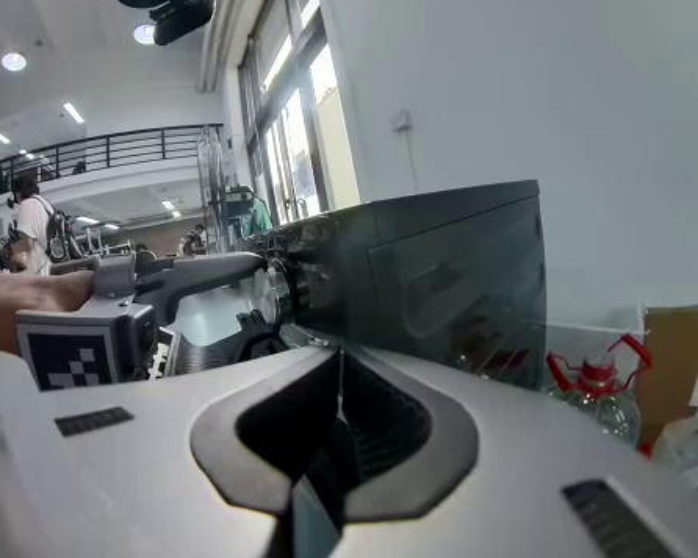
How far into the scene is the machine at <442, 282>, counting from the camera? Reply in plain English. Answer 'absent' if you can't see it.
About 0.173 meters.
